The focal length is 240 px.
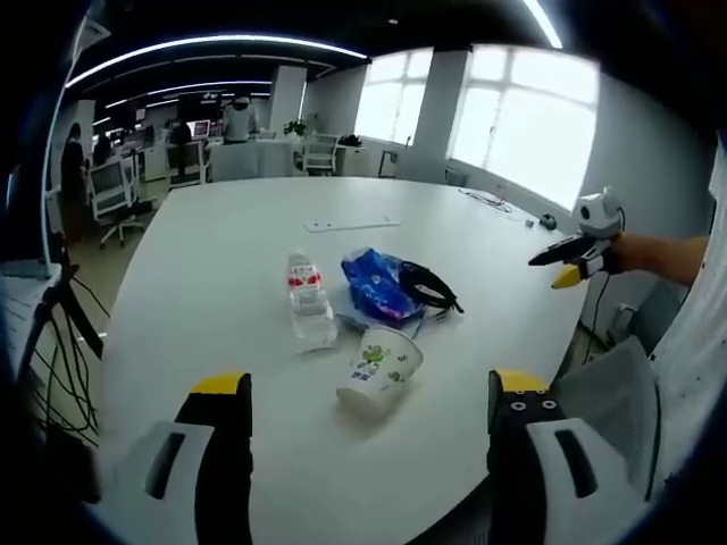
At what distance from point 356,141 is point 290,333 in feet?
12.122

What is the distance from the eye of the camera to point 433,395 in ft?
0.834

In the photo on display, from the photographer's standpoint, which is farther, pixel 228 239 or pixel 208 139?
pixel 208 139

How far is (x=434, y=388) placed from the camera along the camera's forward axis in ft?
0.863

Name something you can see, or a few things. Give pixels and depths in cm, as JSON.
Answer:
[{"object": "bottle", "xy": [307, 300], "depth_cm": 28.9}, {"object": "bench", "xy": [216, 250], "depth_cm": 42.3}]

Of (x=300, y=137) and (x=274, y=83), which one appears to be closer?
(x=300, y=137)

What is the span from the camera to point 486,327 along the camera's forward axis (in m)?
0.377

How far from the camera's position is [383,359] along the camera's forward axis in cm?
22.2

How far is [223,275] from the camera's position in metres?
0.364

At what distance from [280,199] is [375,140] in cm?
365.9

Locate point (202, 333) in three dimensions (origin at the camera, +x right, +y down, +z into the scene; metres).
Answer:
(-0.225, 0.085, 0.257)

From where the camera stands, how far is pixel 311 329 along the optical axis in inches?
10.88

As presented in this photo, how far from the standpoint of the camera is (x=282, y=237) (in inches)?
20.27

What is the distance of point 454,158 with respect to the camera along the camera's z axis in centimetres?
268.2

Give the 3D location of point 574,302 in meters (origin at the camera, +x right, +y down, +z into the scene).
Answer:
(0.615, 0.098, 0.519)

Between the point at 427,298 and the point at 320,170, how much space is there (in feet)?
10.834

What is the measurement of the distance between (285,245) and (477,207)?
115.1 cm

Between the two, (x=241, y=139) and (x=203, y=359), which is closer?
(x=203, y=359)
